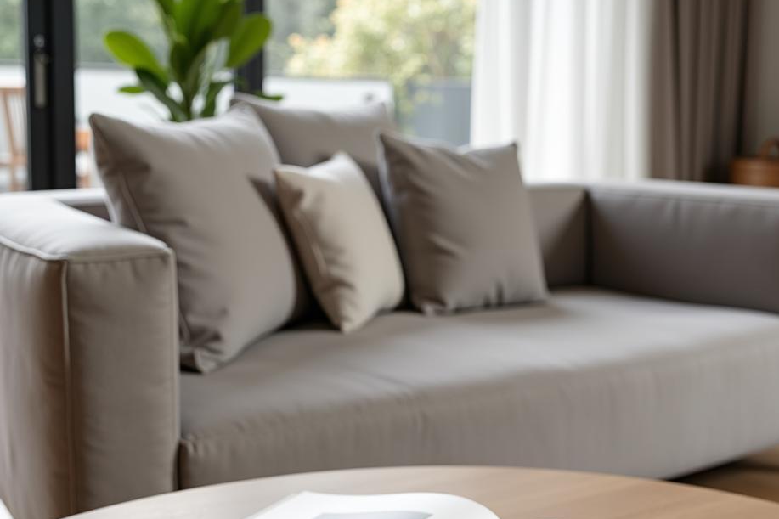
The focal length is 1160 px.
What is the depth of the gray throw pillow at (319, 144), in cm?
262.3
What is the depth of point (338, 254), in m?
2.332
